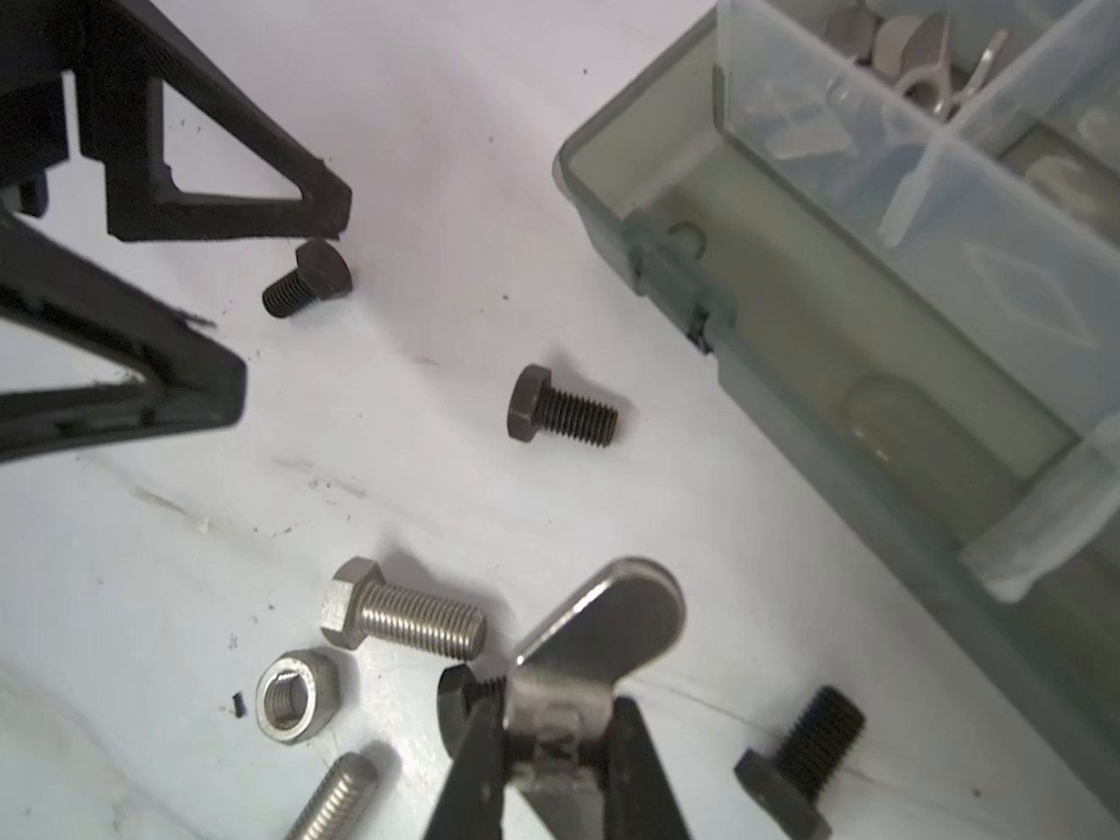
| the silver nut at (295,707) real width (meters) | 0.03 |
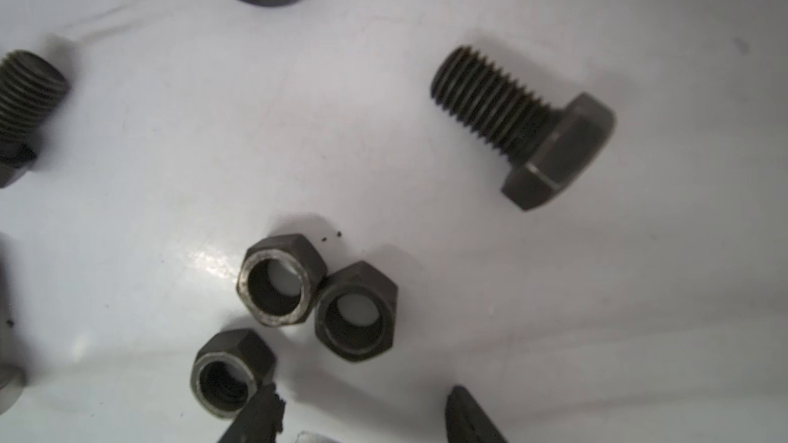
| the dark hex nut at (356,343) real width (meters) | 0.02 |
